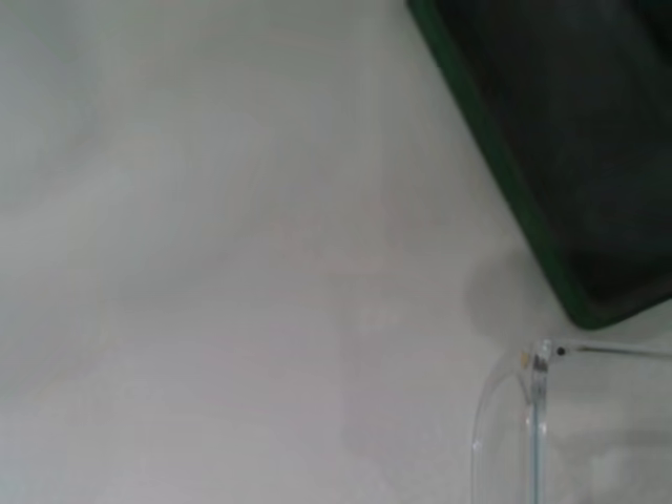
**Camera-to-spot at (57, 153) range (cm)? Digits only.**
24.7

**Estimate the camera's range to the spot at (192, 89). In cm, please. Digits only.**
25.6

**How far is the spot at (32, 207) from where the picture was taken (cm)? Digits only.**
24.0

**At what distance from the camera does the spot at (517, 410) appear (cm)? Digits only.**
22.7

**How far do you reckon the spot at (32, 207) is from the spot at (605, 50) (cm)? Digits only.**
22.9

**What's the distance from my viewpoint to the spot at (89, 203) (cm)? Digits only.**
24.2

